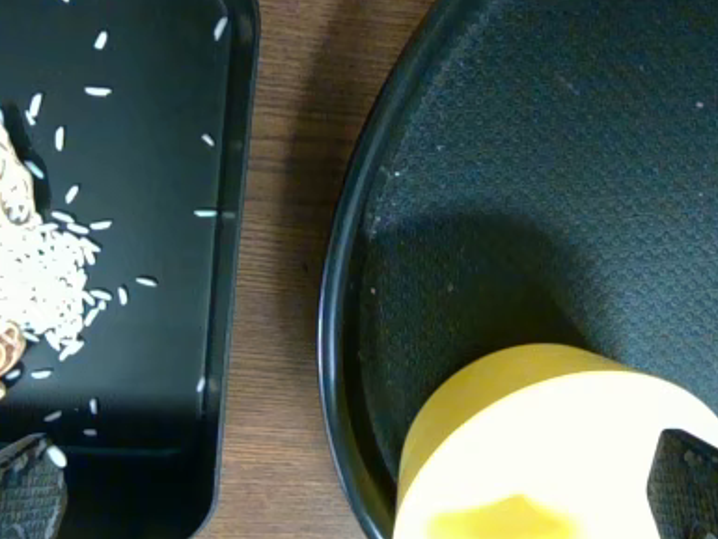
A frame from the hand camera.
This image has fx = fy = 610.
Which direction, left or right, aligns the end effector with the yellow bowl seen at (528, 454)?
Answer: right
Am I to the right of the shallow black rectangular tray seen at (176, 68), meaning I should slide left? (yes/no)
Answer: yes
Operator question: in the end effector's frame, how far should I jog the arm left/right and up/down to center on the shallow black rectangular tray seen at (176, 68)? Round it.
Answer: 6 cm left, 4 cm up
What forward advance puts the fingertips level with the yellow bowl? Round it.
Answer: 8 cm
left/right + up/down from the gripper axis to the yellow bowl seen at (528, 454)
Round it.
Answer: 5 cm right, 7 cm down
